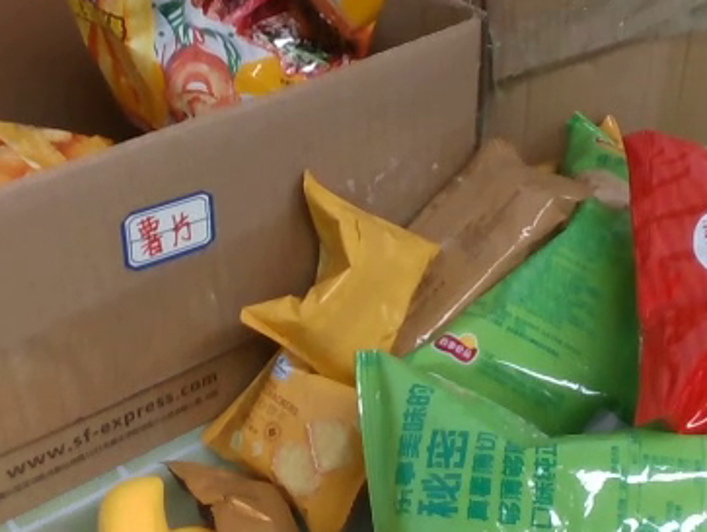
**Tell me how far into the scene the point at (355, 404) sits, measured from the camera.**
0.448 meters.

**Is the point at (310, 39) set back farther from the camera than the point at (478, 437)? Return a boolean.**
True

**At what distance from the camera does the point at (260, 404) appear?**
0.474 meters.

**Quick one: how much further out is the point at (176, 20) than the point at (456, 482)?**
0.089 meters.

